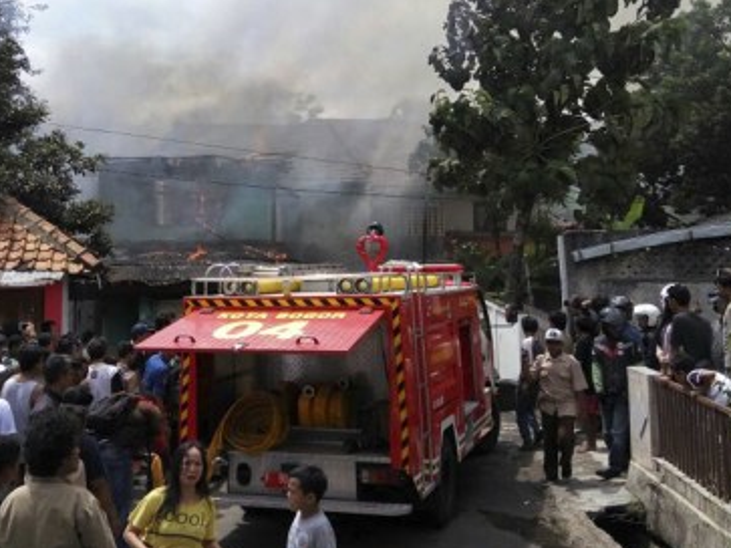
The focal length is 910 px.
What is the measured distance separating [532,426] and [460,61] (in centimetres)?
707

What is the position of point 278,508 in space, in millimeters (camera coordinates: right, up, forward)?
(-702, -1891, 7316)

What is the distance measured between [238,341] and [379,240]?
112 inches

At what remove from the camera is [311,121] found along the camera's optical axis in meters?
30.5

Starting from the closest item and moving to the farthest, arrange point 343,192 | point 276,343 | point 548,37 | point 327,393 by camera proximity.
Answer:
point 276,343, point 327,393, point 548,37, point 343,192

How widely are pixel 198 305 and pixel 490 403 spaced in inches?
170

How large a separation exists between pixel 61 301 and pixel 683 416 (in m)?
8.16

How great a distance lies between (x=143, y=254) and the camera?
22.8 meters

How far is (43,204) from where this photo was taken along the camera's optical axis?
572 inches

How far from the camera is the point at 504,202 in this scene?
15739mm

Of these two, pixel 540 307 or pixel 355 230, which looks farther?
pixel 355 230

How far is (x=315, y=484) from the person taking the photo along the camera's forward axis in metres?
4.54

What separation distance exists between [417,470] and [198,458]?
2.83 m

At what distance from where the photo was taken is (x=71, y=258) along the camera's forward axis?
481 inches

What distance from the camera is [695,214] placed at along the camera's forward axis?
26.6 metres

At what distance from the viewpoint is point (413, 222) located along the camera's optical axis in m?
30.6

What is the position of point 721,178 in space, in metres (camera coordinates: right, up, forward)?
(9.77, 2.65, 26.14)

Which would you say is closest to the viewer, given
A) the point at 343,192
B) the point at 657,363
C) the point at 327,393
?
the point at 327,393

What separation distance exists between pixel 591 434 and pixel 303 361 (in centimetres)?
416

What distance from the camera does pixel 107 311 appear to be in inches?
628

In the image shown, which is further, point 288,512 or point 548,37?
point 548,37

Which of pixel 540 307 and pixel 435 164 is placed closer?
pixel 435 164

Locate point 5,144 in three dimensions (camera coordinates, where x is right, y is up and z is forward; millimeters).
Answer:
(-5959, 2151, 14525)
